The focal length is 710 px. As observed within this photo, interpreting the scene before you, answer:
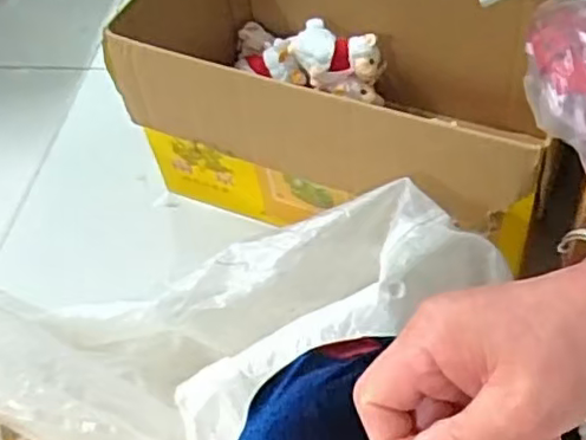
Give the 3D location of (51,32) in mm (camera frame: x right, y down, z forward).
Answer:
(-467, -371, 1424)

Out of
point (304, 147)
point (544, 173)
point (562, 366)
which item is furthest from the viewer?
point (304, 147)

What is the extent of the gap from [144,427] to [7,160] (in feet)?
2.336

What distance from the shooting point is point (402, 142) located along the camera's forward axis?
0.711 m

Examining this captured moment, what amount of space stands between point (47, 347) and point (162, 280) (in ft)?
1.274

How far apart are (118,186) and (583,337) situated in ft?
2.926

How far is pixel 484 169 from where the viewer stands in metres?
0.689

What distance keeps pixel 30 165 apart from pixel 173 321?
68.8cm

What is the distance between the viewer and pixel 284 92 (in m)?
0.740

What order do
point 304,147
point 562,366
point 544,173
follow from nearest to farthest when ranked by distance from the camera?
1. point 562,366
2. point 544,173
3. point 304,147

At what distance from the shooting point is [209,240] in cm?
102.5

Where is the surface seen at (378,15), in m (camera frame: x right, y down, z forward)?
(0.120, -0.284, 0.956)

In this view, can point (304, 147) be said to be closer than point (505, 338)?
No

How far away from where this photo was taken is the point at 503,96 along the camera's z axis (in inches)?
39.15

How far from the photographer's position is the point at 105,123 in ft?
3.607

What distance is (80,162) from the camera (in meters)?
1.117

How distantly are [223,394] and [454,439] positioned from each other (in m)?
0.337

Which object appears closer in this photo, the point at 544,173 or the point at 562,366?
the point at 562,366

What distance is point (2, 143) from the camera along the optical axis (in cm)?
122.1

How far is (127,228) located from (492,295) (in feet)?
2.776

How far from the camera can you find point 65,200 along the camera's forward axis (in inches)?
44.28

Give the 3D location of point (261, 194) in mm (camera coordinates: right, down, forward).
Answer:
(-38, -36, 955)
